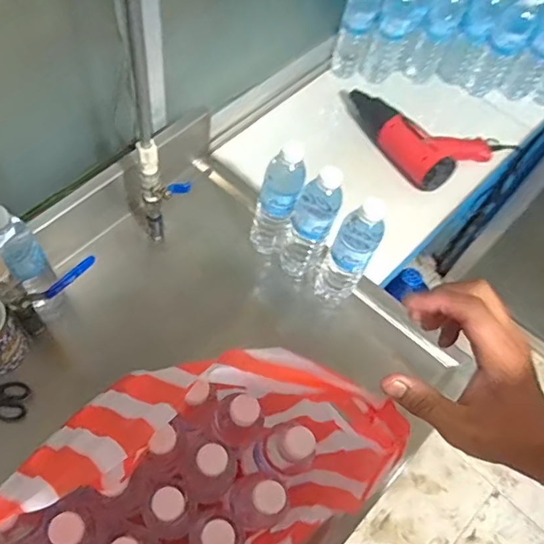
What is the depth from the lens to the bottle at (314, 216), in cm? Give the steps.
Edges: (336, 168), (287, 274)
Real span across the view ~ 17.9 cm
Apparent span = sqrt((336 - 287)**2 + (274 - 168)**2) = 117 px
Focal length ~ 500 px
Depth = focal length * real span / apparent span = 500 * 17.9 / 117 = 76.5 cm
